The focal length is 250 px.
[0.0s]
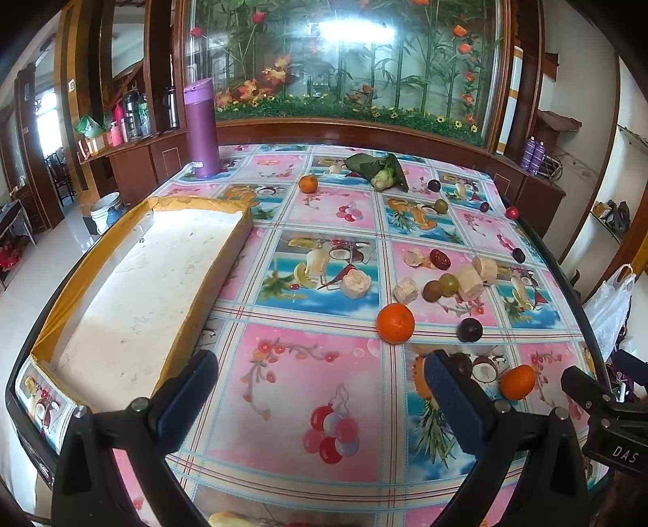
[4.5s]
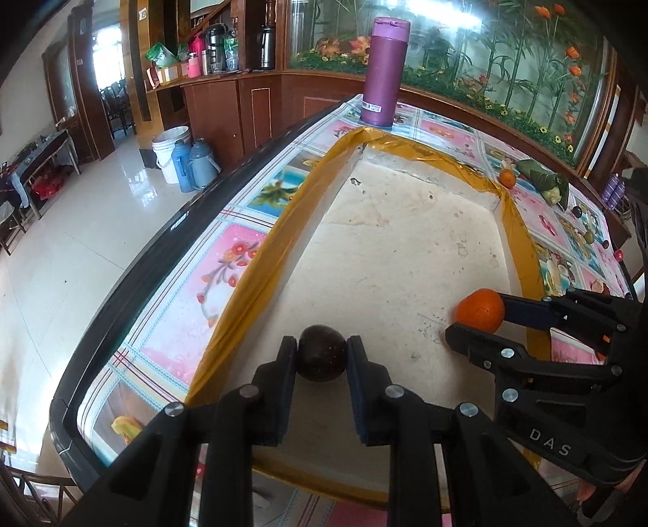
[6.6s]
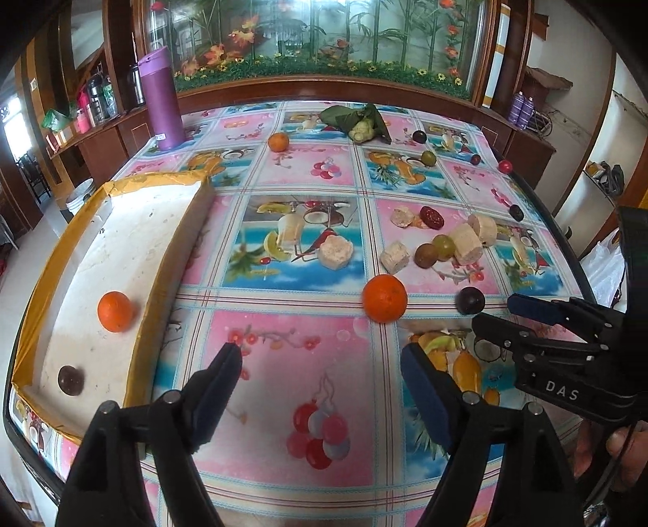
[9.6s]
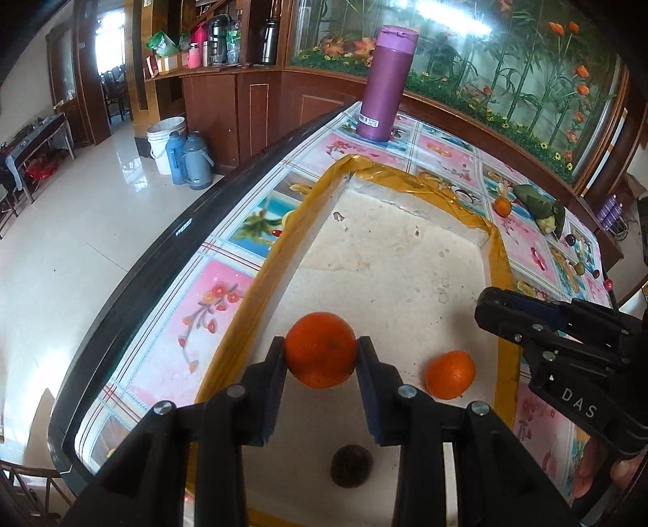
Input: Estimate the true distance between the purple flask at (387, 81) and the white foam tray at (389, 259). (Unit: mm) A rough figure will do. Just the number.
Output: 302
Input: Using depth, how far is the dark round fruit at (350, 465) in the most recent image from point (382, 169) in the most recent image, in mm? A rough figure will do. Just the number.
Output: 249
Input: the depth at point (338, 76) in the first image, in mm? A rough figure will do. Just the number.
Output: 973
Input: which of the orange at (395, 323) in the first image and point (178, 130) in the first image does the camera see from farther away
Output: point (178, 130) in the first image
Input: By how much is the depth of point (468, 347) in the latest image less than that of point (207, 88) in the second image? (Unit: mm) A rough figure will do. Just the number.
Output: 806
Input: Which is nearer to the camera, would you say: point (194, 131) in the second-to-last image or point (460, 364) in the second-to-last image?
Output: point (460, 364) in the second-to-last image
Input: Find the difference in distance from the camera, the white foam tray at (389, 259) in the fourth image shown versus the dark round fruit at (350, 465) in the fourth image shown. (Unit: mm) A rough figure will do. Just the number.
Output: 110
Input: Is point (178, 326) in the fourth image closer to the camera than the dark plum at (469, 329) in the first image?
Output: yes
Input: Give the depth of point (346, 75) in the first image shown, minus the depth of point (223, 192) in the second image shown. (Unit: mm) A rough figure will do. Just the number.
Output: 741
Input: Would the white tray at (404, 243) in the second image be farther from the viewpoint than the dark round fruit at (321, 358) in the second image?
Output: yes
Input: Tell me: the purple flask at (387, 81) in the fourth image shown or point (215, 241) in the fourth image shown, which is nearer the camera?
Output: point (215, 241) in the fourth image shown
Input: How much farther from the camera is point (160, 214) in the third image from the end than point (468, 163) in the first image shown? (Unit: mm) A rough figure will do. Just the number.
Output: 218
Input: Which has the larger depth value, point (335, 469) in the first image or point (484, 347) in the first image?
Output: point (484, 347) in the first image
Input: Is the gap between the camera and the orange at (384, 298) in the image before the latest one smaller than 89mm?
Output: no
